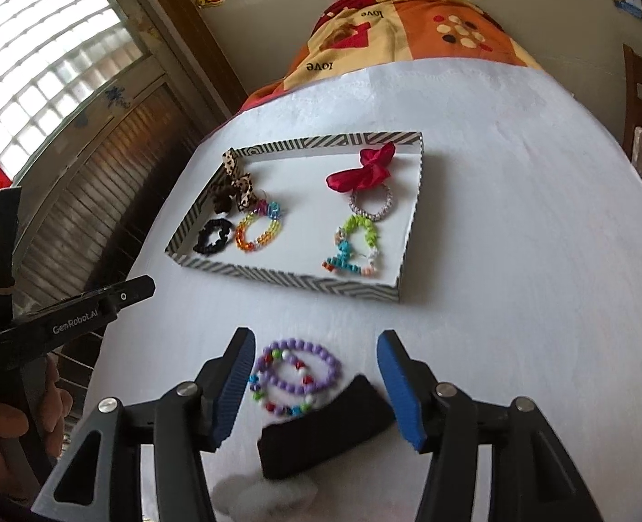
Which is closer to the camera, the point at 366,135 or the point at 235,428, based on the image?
the point at 235,428

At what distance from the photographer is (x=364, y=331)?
249 millimetres

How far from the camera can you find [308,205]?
1.192 feet

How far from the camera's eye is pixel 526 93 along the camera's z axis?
0.311 meters

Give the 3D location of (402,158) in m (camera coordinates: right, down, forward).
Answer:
(0.112, -0.140, 0.356)

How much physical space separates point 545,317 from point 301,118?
0.466 meters

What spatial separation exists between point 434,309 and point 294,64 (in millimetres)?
641

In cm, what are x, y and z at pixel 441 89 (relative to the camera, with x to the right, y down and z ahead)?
(19.5, -27.5, 36.1)

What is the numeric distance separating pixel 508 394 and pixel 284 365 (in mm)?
206

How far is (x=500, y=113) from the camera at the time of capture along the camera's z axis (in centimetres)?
32.6

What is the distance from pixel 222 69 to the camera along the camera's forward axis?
70.5cm

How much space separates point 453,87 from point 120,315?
67.5 cm

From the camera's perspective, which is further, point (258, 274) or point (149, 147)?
point (149, 147)

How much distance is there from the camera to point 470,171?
30.8 centimetres

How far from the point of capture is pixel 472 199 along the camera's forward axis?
0.285 meters

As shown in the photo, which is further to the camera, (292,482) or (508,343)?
(508,343)

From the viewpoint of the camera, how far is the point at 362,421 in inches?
7.05

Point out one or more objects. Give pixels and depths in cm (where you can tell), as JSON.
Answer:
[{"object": "multicoloured bead bracelet", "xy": [280, 406]}, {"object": "orange patterned cloth", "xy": [398, 42], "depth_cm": 40.8}, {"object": "shallow tray", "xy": [280, 281], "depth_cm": 29.3}, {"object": "table", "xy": [508, 234], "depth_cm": 24.8}, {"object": "black band", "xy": [321, 434]}, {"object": "purple bead bracelet", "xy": [296, 368]}]
